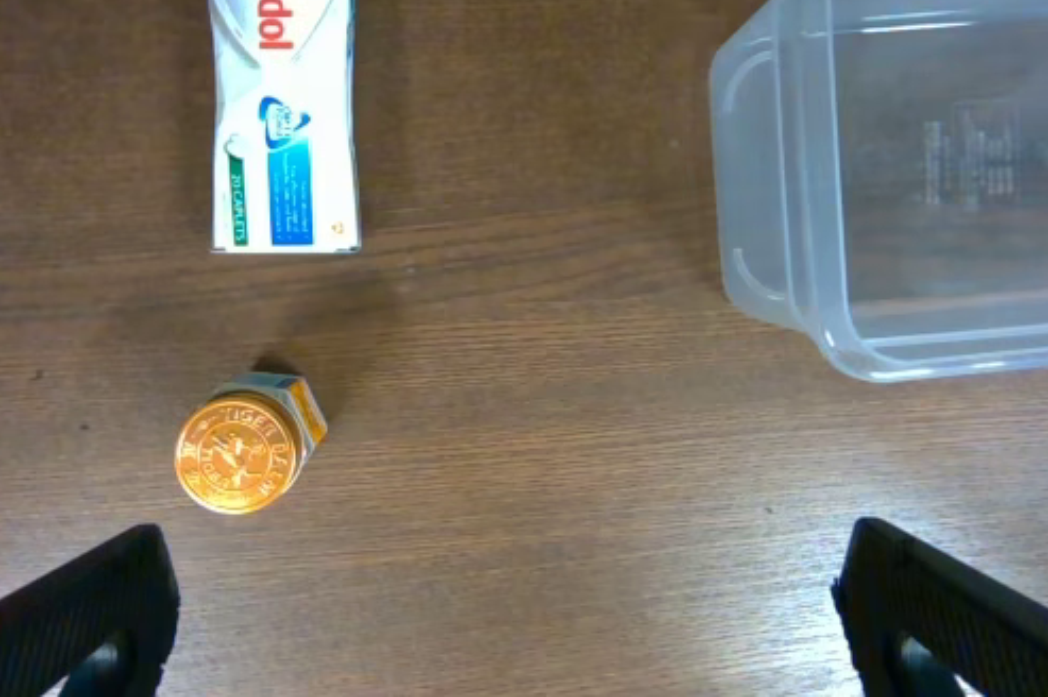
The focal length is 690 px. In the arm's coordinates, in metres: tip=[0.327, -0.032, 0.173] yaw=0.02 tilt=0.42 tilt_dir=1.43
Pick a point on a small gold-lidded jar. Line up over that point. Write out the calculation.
Small gold-lidded jar: at (249, 438)
Where the gripper would land: (481, 378)
Error right in the image ≈ -0.074 m
Error up in the image ≈ -0.012 m
Image right, in the arm's axes = (cos(yaw), sin(yaw)) = (cos(0.02), sin(0.02)) = (1.000, 0.020)
Image up, in the arm's axes = (-sin(yaw), cos(yaw)) = (-0.020, 1.000)
Move = error right · image right + error up · image up = -0.074 · (1.000, 0.020) + (-0.012) · (-0.020, 1.000) = (-0.074, -0.013) m
Target = tip + move = (0.327, -0.032) + (-0.074, -0.013) = (0.253, -0.045) m
Length of the move = √((-0.074)² + (-0.013)²) = 0.075 m
Lined up before the move (within 0.02 m)? 0.075 ≥ 0.02, so no
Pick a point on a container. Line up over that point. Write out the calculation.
Container: at (953, 73)
Where the gripper would land: (481, 378)
Error right in the image ≈ 0.197 m
Error up in the image ≈ 0.128 m
Image right, in the arm's axes = (cos(yaw), sin(yaw)) = (cos(0.02), sin(0.02)) = (1.000, 0.020)
Image up, in the arm's axes = (-sin(yaw), cos(yaw)) = (-0.020, 1.000)
Move = error right · image right + error up · image up = 0.197 · (1.000, 0.020) + 0.128 · (-0.020, 1.000) = (0.194, 0.132) m
Target = tip + move = (0.327, -0.032) + (0.194, 0.132) = (0.521, 0.100) m
Length of the move = √(0.194² + 0.132²) = 0.235 m
Lined up before the move (within 0.02 m)? 0.235 ≥ 0.02, so no
